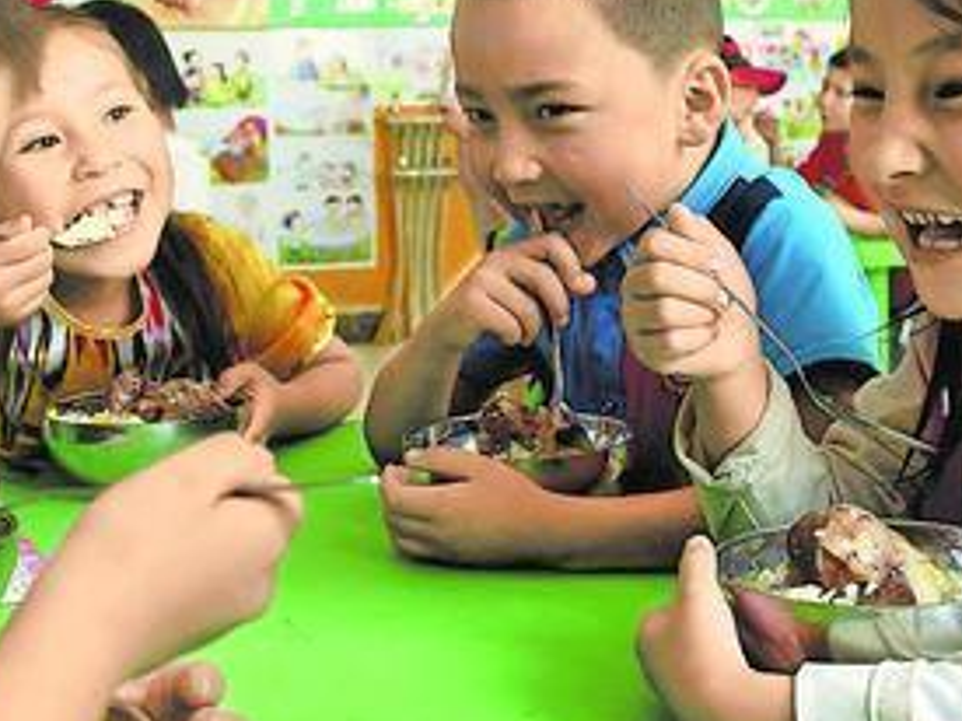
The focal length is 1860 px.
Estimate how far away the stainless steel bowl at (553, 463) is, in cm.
148.0
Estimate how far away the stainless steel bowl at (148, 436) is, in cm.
158.8
